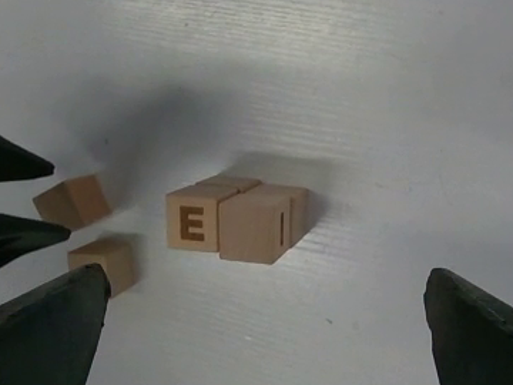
Prompt: With x increasing rightward, is the step dx from the image centre to the tan cube near 74,204 positive?
Response: No.

Prompt: Should the operator aim the camera further right or left to frame the tan cube near 74,204 in the middle?
Response: Left.

